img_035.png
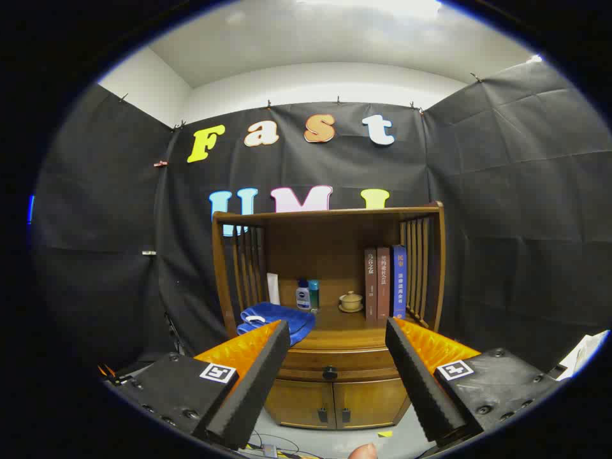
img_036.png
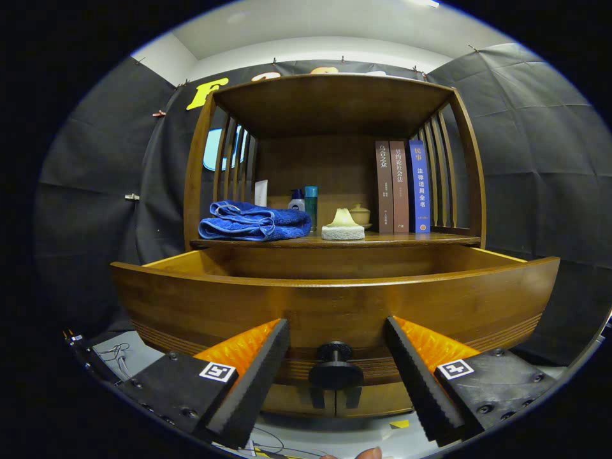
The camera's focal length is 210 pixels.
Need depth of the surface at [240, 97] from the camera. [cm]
roughly 38.5 centimeters
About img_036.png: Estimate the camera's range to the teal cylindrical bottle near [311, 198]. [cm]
roughly 58.1 centimeters
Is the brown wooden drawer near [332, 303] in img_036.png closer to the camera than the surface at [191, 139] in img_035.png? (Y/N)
Y
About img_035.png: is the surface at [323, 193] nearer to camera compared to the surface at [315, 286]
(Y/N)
N
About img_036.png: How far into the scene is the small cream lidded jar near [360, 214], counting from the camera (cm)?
roughly 55.1 centimeters
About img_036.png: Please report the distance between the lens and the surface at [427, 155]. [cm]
roughly 48.1 centimeters
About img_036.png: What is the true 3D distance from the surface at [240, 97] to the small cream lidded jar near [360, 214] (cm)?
roughly 47.2 centimeters
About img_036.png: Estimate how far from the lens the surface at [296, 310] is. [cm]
roughly 13.8 centimeters
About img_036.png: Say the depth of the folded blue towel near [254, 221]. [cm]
roughly 36.3 centimeters
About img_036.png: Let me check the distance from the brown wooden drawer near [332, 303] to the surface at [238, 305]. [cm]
roughly 7.0 centimeters
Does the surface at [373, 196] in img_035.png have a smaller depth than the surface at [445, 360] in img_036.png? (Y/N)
N
